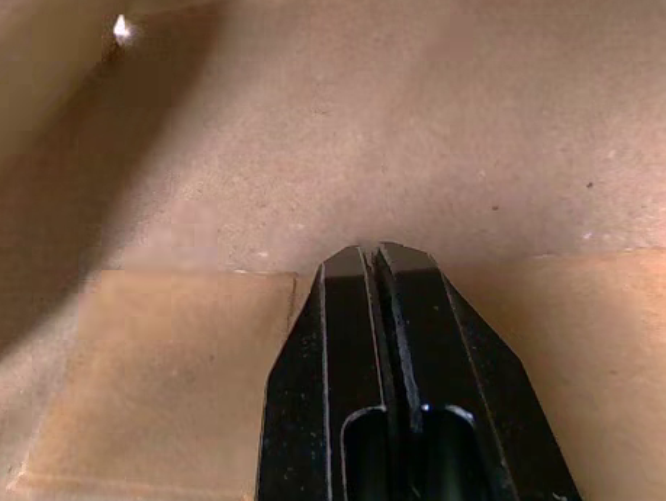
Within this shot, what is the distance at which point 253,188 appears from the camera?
11.9cm

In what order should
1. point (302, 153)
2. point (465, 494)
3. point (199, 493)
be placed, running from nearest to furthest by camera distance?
point (465, 494)
point (199, 493)
point (302, 153)

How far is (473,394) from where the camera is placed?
6.5cm

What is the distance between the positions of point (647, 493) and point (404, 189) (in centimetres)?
6.2

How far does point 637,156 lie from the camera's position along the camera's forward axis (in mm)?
106

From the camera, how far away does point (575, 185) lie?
0.348ft

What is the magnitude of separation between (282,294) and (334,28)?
2.79 inches

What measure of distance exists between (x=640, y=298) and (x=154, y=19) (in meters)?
0.135

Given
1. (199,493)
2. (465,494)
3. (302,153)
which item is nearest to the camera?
(465,494)

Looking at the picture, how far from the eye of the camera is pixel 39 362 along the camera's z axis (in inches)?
4.13

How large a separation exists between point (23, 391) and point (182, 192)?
4.9 centimetres

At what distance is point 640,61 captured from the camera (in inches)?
4.49

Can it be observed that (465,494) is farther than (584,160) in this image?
No

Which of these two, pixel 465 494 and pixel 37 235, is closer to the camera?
pixel 465 494

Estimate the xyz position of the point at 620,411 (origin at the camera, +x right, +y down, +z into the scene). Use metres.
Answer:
(0.043, 0.024, 0.088)

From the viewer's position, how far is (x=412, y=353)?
6.9cm

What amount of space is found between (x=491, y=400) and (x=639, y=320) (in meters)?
0.042

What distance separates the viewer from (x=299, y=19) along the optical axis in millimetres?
142

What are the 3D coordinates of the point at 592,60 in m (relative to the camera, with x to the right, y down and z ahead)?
(0.053, -0.039, 0.117)

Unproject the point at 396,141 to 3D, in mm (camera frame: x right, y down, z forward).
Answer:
(13, -23, 119)

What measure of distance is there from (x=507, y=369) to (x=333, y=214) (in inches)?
2.10

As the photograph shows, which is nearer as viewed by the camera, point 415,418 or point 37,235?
point 415,418

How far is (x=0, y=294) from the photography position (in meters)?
0.113
